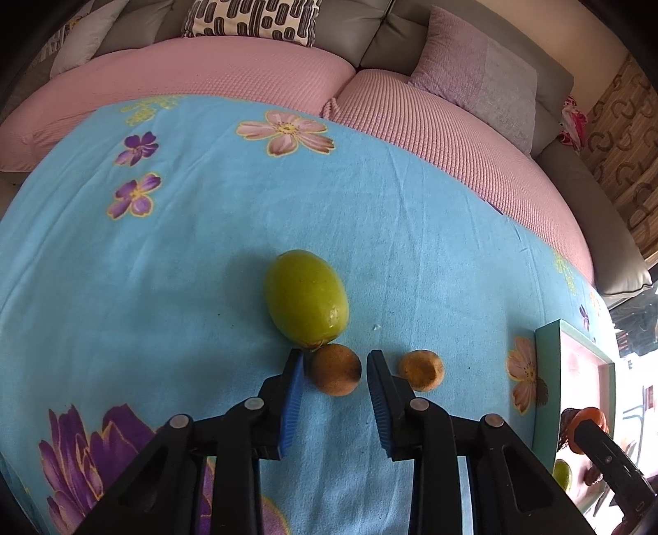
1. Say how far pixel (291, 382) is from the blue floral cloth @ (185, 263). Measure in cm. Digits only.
8.9
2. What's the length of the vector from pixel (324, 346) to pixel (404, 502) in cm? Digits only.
10.4
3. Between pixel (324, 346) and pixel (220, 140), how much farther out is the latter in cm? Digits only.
4.4
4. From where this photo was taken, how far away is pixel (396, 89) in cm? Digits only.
38.5
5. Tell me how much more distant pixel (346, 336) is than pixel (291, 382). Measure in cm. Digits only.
4.5
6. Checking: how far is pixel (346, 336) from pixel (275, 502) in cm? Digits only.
9.8
